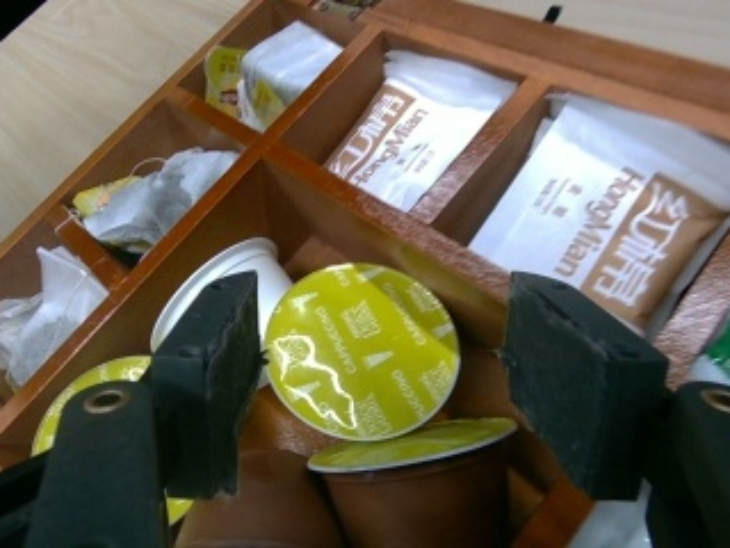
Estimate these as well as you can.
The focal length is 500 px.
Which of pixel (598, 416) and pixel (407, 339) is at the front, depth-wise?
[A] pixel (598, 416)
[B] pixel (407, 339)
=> [A] pixel (598, 416)
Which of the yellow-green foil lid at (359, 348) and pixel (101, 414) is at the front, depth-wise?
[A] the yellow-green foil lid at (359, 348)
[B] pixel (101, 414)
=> [B] pixel (101, 414)
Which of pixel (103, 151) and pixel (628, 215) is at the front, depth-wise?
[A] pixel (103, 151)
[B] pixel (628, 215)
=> [B] pixel (628, 215)
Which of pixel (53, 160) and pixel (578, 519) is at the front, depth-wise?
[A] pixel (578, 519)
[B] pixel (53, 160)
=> [A] pixel (578, 519)
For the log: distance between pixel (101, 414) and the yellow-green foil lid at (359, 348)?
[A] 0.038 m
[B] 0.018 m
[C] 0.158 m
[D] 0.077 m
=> [D] 0.077 m
